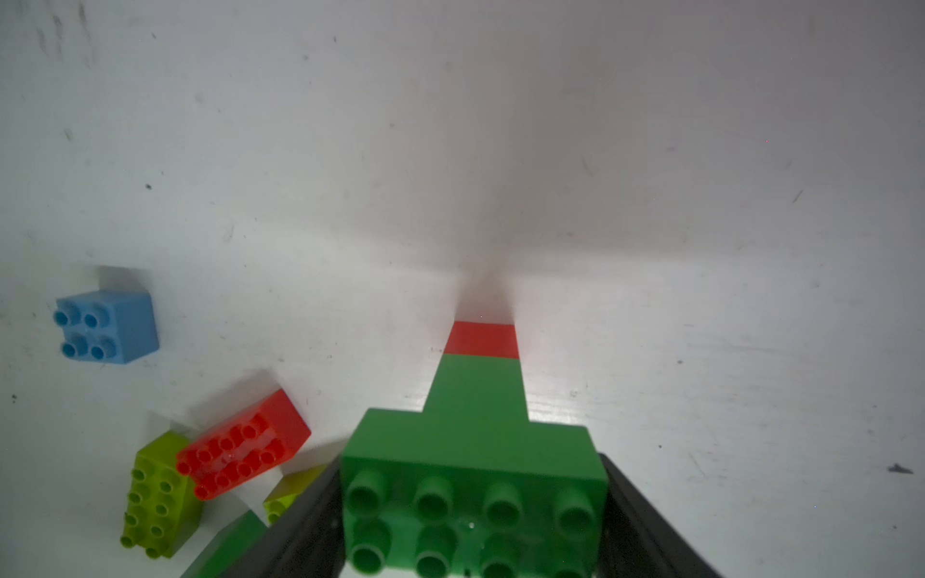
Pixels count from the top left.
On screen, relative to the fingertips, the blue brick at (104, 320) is higher.
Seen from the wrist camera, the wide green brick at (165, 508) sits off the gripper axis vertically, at 103 mm down.
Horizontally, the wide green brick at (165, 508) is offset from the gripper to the left.
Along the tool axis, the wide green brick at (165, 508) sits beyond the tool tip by 51 mm.
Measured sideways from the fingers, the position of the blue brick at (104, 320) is 184 mm to the left.
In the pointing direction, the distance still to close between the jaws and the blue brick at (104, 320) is 75 mm.
